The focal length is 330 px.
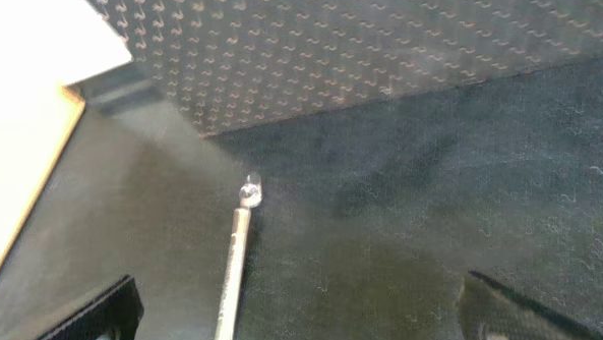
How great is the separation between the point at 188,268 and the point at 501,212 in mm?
298

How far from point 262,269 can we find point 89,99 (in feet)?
1.864

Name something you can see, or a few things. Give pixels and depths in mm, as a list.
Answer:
- pale board (13, 163): 526 mm
- wrench (234, 266): 325 mm

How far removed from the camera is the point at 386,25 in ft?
0.977

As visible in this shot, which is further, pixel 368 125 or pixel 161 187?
pixel 161 187

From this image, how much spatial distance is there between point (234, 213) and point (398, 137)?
188 mm

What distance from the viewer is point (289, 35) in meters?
0.317

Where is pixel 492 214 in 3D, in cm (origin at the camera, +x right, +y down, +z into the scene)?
(14.7, 3.4, 25.7)

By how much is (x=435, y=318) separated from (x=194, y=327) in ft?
0.709

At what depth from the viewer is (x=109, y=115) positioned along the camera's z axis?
1.921 ft

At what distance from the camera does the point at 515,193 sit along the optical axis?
0.258 m

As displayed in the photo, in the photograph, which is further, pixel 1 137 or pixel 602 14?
pixel 1 137

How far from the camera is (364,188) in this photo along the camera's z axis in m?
0.311

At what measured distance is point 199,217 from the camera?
1.238ft

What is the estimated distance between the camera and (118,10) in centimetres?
31.9

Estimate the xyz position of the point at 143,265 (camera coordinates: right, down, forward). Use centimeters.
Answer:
(-18.4, 11.1, 37.6)

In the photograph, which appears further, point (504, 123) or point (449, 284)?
point (504, 123)

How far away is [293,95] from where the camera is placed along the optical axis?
1.232ft
